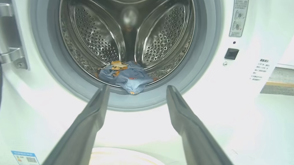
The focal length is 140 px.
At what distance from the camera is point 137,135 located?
1.228 ft

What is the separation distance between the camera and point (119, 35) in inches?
22.73

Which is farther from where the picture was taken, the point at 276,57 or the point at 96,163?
the point at 96,163

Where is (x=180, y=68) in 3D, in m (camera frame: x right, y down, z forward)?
(0.074, -0.030, 0.323)

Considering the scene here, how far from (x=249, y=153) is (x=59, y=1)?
0.889 meters

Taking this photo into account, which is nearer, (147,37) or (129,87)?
(129,87)

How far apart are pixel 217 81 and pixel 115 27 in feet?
1.412

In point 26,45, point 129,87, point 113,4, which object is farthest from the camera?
point 113,4

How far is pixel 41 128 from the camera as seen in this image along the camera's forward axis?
332mm

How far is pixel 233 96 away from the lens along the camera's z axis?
31.1cm

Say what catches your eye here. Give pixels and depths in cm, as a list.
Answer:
- clothes [125, 76]: 38.7 cm

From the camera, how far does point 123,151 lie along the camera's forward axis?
37.6 cm

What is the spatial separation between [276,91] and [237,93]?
120.6 cm

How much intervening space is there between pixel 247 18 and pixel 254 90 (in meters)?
0.152

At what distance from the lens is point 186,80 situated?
0.303m

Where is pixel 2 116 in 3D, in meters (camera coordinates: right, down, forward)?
(-0.326, 0.077, 0.304)

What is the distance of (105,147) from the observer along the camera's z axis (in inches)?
14.80

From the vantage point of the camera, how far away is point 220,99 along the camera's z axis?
0.320 metres
